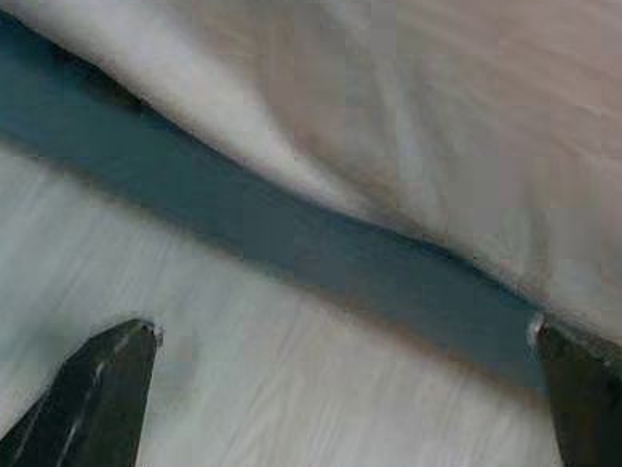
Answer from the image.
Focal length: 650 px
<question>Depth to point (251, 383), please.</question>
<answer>Point (251, 383) sits about 57.8 centimeters away.</answer>
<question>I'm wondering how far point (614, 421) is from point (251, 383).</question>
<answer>Somewhere around 51.3 centimeters.</answer>
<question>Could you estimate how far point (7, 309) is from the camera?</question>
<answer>Approximately 60.5 centimeters.</answer>
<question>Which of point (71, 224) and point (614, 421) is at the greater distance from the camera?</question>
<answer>Point (71, 224) is further away.</answer>
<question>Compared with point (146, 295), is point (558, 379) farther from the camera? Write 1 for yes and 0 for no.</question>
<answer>0</answer>
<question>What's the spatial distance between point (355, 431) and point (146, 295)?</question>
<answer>My estimate is 22.8 centimeters.</answer>
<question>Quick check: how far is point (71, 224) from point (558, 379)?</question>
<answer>Around 60.9 centimeters, point to point.</answer>
